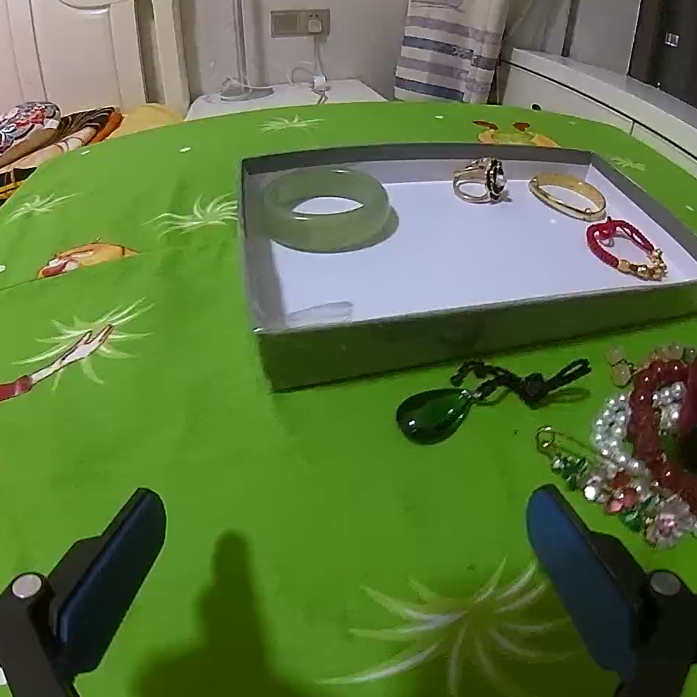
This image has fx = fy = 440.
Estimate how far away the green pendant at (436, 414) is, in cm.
17.6
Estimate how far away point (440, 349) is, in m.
0.18
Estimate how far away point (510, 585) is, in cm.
12.5
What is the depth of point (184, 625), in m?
0.12
